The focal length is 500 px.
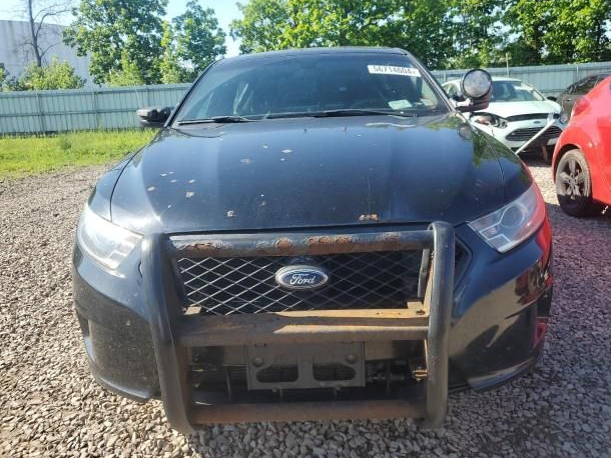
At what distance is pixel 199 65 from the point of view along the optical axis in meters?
34.1

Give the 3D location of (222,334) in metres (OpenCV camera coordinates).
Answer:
(-0.24, 0.30, 1.43)

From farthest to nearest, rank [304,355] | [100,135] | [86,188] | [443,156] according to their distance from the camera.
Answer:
[100,135] > [86,188] > [443,156] > [304,355]

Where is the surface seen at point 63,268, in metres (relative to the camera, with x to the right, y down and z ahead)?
(-1.93, 0.32, 3.98)

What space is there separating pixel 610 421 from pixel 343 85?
2076mm

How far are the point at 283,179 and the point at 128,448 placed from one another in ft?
3.94

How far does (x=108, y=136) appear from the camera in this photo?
630 inches

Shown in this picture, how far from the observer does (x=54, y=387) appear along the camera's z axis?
2353 millimetres

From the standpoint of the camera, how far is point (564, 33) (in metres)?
24.4

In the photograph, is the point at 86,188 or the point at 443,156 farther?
the point at 86,188

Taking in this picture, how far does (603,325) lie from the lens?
2715 mm

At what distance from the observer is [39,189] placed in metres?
7.86

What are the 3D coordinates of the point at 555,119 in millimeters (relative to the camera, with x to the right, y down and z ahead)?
(3974, -1743, 7957)

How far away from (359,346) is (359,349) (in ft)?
0.04

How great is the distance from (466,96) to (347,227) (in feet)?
6.62

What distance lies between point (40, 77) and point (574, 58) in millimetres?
32000

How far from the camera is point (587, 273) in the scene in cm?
346

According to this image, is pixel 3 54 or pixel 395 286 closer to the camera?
pixel 395 286

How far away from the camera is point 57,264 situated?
4083 millimetres

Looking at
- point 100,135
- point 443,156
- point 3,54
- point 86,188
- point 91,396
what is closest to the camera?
point 443,156

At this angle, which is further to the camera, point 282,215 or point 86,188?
point 86,188

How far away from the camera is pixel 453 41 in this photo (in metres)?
25.9

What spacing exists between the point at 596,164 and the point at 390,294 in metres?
3.76
